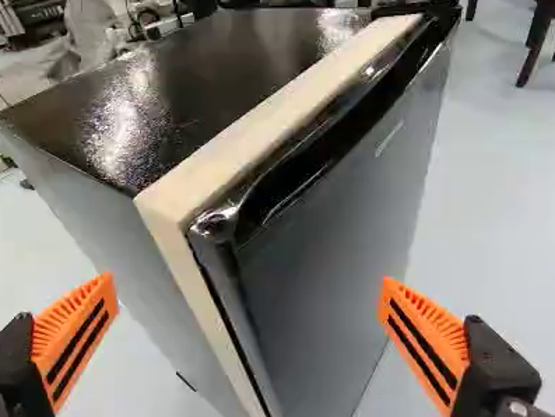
From this vantage point, how far off is the door near (350,237)?
(A) 36.1 centimeters
(B) 78.1 centimeters
A
What's the range from the camera to pixel (466,170)?
(A) 290.4 centimeters
(B) 413.0 centimeters
(C) 143.7 centimeters
(D) 204.3 centimeters
C
Determine the distance from the door near (350,237) to the mini fridge near (176,91).
(A) 24.5 centimeters
(B) 12.0 centimeters
(C) 5.9 centimeters
A
